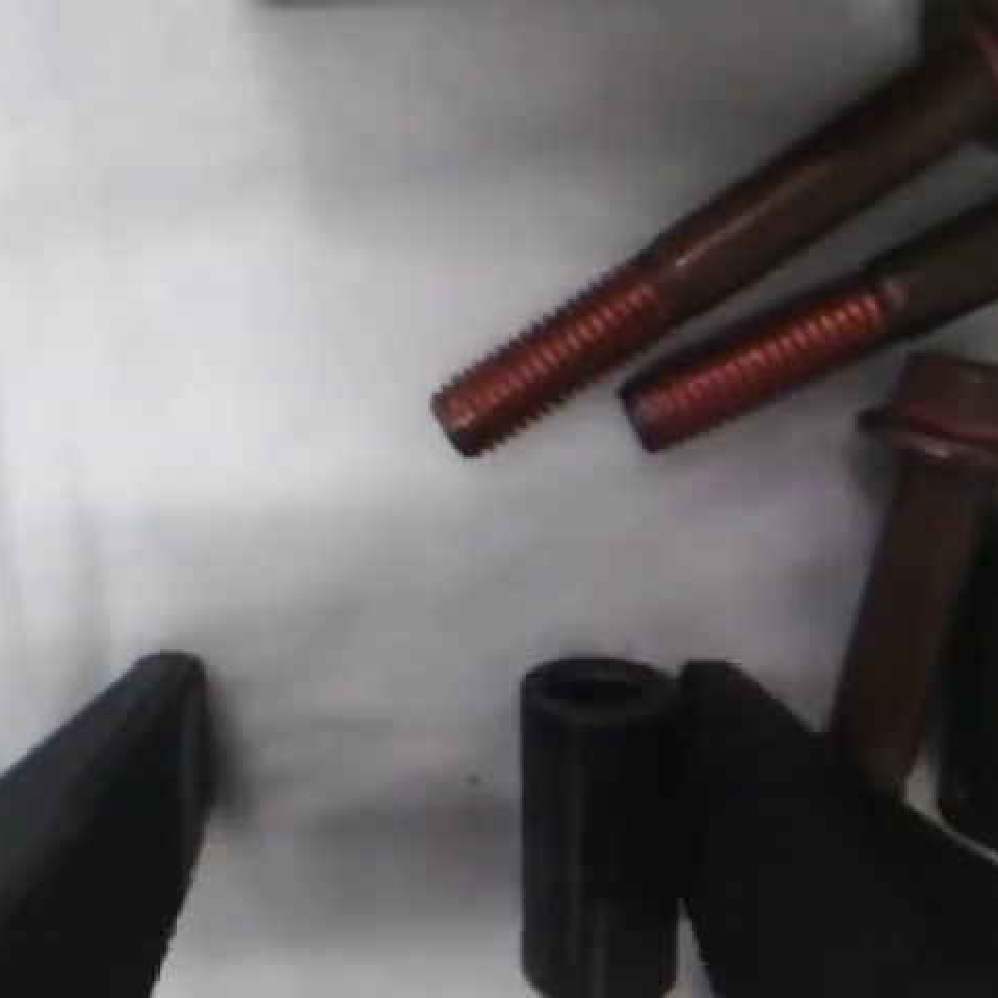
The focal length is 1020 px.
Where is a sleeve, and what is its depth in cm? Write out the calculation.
Location: (597, 820)
Opposite edges: (520, 827), (670, 827)
Size in the image = 670 - 520 = 150 px
Real size ≈ 1.7 cm
Distance from the camera = focal length × real size / size in the image = 1020 × 1.7 / 150 = 11.6 cm
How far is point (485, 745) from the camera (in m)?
0.125
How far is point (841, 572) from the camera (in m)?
0.121
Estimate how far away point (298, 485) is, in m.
0.120
